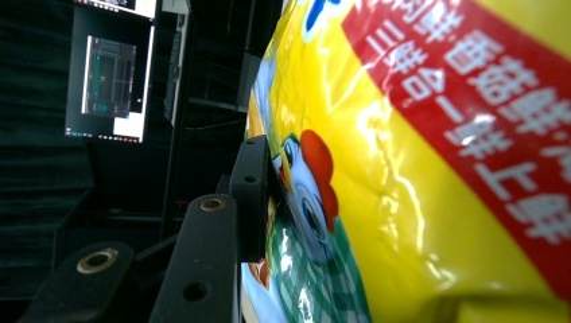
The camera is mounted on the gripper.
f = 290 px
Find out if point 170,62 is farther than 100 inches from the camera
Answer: no
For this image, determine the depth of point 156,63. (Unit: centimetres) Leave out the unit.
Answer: 166
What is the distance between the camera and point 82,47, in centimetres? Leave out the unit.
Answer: 146
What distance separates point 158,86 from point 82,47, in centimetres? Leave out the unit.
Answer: 39
